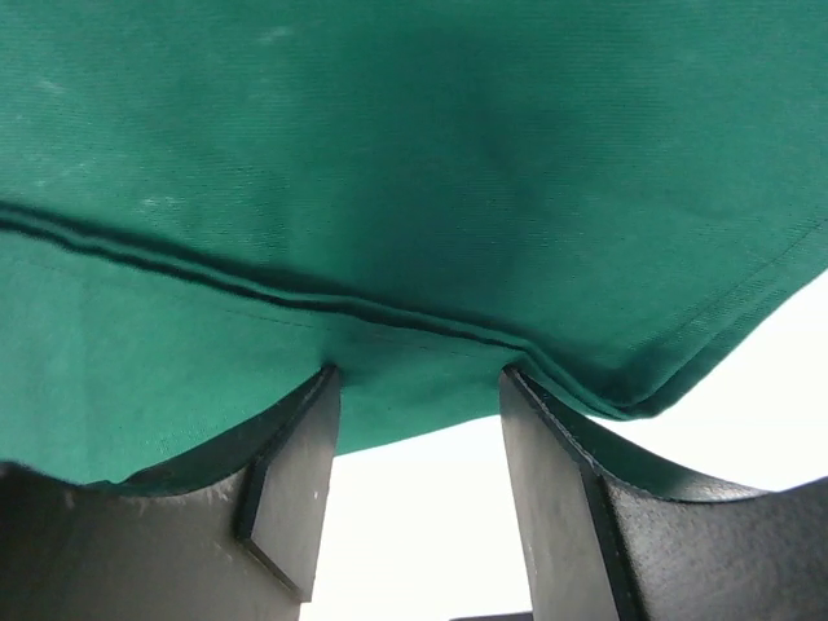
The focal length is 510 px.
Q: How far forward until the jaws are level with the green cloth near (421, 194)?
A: Along where the gripper points, the separation between its tips and the green cloth near (421, 194) is 20 millimetres.
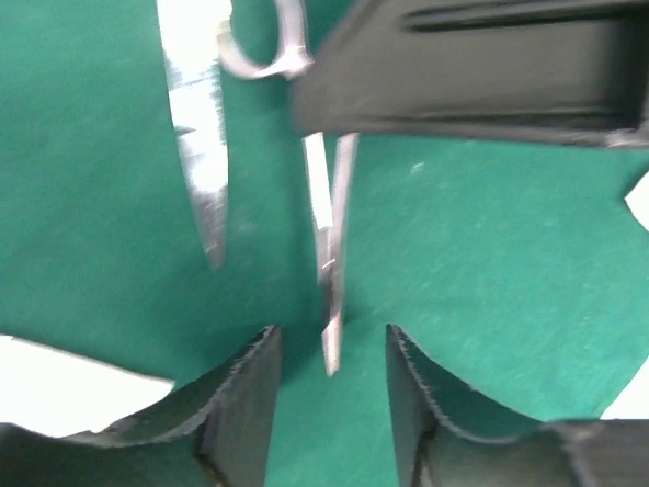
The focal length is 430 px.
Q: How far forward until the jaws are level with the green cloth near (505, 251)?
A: Along where the gripper points, the separation between its tips and the green cloth near (505, 251) is 45 millimetres.
